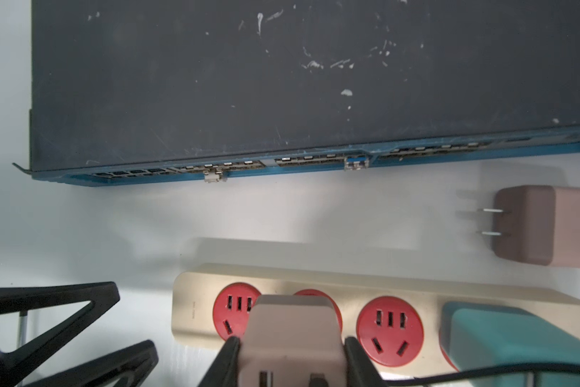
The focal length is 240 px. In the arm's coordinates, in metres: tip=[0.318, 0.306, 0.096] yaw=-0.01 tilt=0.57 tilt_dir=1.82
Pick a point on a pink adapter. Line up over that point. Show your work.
Pink adapter: at (291, 323)
Spot straight below the gripper: (292, 349)
Error right in the picture ≈ -0.001 m
Error up in the picture ≈ 0.008 m
Picture right, in the arm's axes = (cos(yaw), sin(yaw)) = (cos(-0.01), sin(-0.01)) = (1.000, -0.010)
Picture up, in the arm's axes = (-sin(yaw), cos(yaw)) = (0.010, 1.000)
Move = error right * picture right + error up * picture up = -0.001 * (1.000, -0.010) + 0.008 * (0.010, 1.000) = (-0.001, 0.008) m
Target = tip + move = (0.318, 0.306) + (-0.001, 0.008) = (0.317, 0.314) m
Length of the move = sqrt((-0.001)^2 + 0.008^2) = 0.008 m
Lined up already (within 0.02 m)? 0.008 < 0.02, so yes
